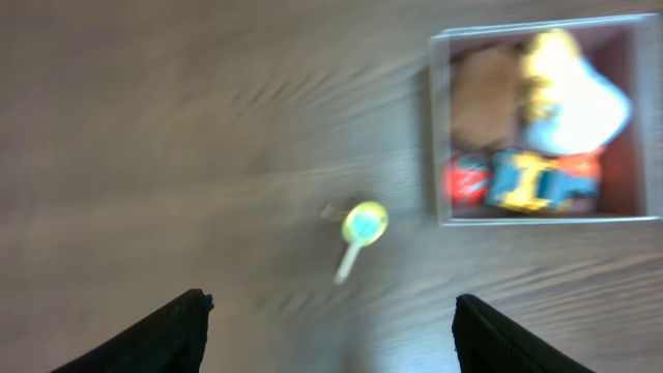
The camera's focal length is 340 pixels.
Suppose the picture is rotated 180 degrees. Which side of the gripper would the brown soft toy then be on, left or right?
left

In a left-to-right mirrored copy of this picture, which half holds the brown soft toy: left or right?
left

